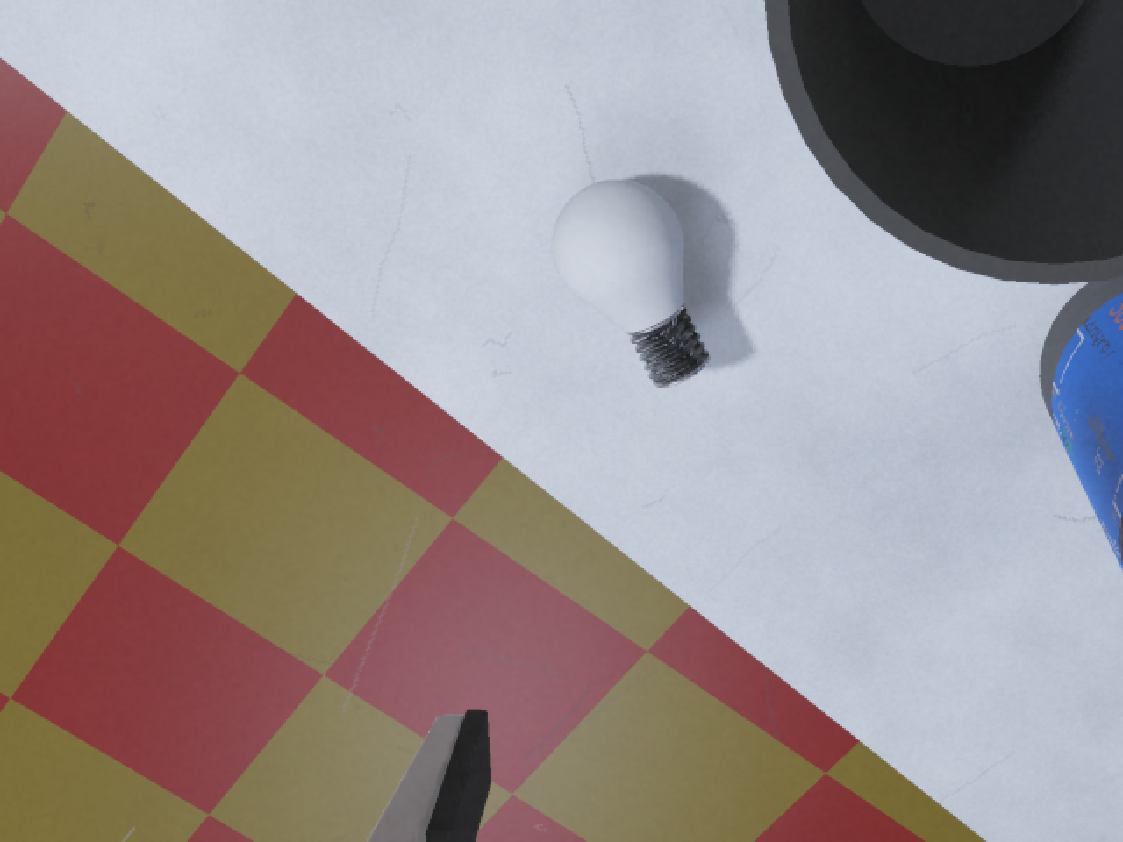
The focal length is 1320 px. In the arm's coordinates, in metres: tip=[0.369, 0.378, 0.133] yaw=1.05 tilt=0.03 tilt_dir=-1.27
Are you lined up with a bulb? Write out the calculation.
Bulb: pixel (630, 272)
Going straight down, the gripper lands at: (797, 253)
Offset right in the picture ≈ -0.033 m
Offset up in the picture ≈ 0.003 m
Picture right, in the arm's axes = (cos(yaw), sin(yaw)) = (cos(1.05), sin(1.05)) = (0.498, 0.867)
Picture up, in the arm's axes = (-sin(yaw), cos(yaw)) = (-0.867, 0.498)
Move = offset right * picture right + offset up * picture up = -0.033 * (0.498, 0.867) + 0.003 * (-0.867, 0.498) = (-0.019, -0.027) m
Goal = tip + move = (0.369, 0.378) + (-0.019, -0.027) = (0.350, 0.351) m
Distance to move = sqrt((-0.019)^2 + (-0.027)^2) = 0.033 m
Lined up (within 0.02 m)? 0.033 >= 0.02, so no
